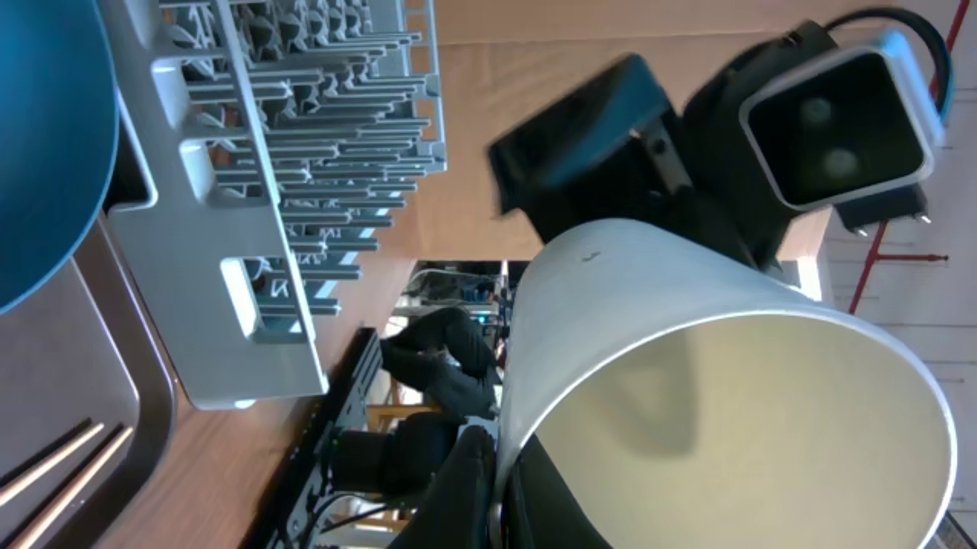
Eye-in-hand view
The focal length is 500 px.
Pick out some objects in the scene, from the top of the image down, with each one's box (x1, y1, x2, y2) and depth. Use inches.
- blue bowl: [0, 0, 119, 314], 8.5 in
- gray tray: [0, 220, 176, 549], 10.4 in
- wooden chopstick: [9, 427, 133, 549], 9.7 in

